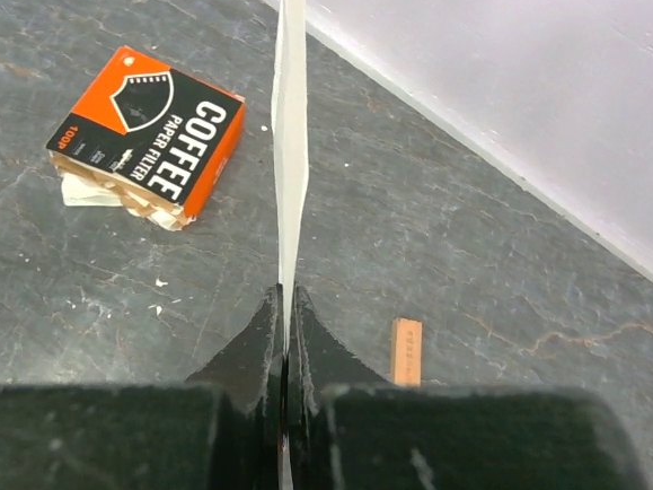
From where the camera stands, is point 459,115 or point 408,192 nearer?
point 408,192

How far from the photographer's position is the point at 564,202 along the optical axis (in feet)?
1.92

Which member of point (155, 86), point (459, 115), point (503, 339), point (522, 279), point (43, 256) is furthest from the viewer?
point (459, 115)

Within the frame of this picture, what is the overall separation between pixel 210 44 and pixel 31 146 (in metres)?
0.23

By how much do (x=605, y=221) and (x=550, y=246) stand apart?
7.7cm

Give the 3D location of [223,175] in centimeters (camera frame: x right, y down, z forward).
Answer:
(-10.6, -7.1, 49.2)

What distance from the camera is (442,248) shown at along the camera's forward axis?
524 millimetres

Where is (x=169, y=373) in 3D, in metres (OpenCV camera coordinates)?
(-0.135, 0.109, 0.408)

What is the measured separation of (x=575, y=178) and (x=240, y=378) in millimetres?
574

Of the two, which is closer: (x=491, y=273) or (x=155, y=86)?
(x=155, y=86)

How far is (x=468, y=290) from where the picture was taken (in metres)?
0.51

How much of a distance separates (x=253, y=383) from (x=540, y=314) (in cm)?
50.6

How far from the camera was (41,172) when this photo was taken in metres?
0.45

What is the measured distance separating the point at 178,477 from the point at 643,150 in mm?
581

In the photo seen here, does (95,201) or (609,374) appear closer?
(95,201)

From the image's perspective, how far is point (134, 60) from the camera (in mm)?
451

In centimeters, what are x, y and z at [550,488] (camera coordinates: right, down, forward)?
(1.4, 1.5, 3.1)

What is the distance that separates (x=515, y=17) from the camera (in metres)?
0.48

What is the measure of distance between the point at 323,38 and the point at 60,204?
0.36 meters

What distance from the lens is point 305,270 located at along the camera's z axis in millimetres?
475

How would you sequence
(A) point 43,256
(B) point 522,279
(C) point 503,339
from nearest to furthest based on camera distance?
(A) point 43,256
(C) point 503,339
(B) point 522,279

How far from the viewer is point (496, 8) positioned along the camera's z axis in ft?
1.58

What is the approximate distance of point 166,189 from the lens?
16.25 inches
